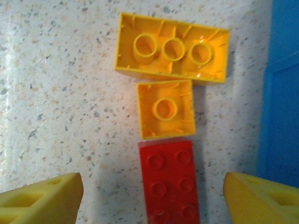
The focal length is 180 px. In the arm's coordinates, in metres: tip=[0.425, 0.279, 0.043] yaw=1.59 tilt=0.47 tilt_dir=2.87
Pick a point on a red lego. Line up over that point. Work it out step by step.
Red lego: at (170, 182)
Going straight down, the gripper lands at: (149, 173)
Offset right in the image: about 0.012 m
Offset up in the image: about -0.005 m
Image right, in the arm's axes = (cos(yaw), sin(yaw)) = (cos(1.59), sin(1.59)) = (-0.019, 1.000)
Image up, in the arm's axes = (-sin(yaw), cos(yaw)) = (-1.000, -0.019)
Move = offset right * image right + offset up * image up = 0.012 * (-0.019, 1.000) + (-0.005) * (-1.000, -0.019) = (0.005, 0.012) m
Target = tip + move = (0.425, 0.279) + (0.005, 0.012) = (0.430, 0.291) m
Length of the move = sqrt(0.005^2 + 0.012^2) = 0.013 m
Lined up before the move (within 0.02 m)? 0.013 < 0.02, so yes
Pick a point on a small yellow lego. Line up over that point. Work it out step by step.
Small yellow lego: at (166, 109)
Going straight down, the gripper lands at: (149, 173)
Offset right in the image: about 0.011 m
Offset up in the image: about 0.037 m
Image right, in the arm's axes = (cos(yaw), sin(yaw)) = (cos(1.59), sin(1.59)) = (-0.019, 1.000)
Image up, in the arm's axes = (-sin(yaw), cos(yaw)) = (-1.000, -0.019)
Move = offset right * image right + offset up * image up = 0.011 * (-0.019, 1.000) + 0.037 * (-1.000, -0.019) = (-0.037, 0.010) m
Target = tip + move = (0.425, 0.279) + (-0.037, 0.010) = (0.388, 0.289) m
Length of the move = sqrt((-0.037)^2 + 0.010^2) = 0.038 m
Lined up before the move (within 0.02 m)? 0.038 >= 0.02, so no
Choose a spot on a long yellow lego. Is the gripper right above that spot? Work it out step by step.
Long yellow lego: at (172, 46)
Going straight down, the gripper lands at: (149, 173)
Offset right in the image: about 0.014 m
Offset up in the image: about 0.074 m
Image right, in the arm's axes = (cos(yaw), sin(yaw)) = (cos(1.59), sin(1.59)) = (-0.019, 1.000)
Image up, in the arm's axes = (-sin(yaw), cos(yaw)) = (-1.000, -0.019)
Move = offset right * image right + offset up * image up = 0.014 * (-0.019, 1.000) + 0.074 * (-1.000, -0.019) = (-0.074, 0.013) m
Target = tip + move = (0.425, 0.279) + (-0.074, 0.013) = (0.351, 0.292) m
Length of the move = sqrt((-0.074)^2 + 0.013^2) = 0.075 m
Lined up (within 0.02 m)? 0.075 >= 0.02, so no
